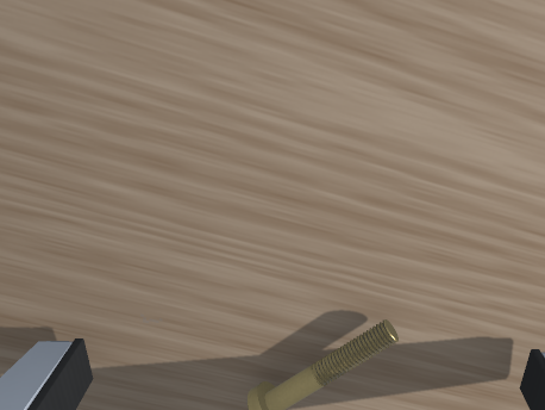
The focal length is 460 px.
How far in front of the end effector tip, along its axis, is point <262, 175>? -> 0.007 metres
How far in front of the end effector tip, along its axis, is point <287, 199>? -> 0.007 metres
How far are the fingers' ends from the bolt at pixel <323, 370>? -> 0.004 metres
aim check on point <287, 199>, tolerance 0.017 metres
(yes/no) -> No
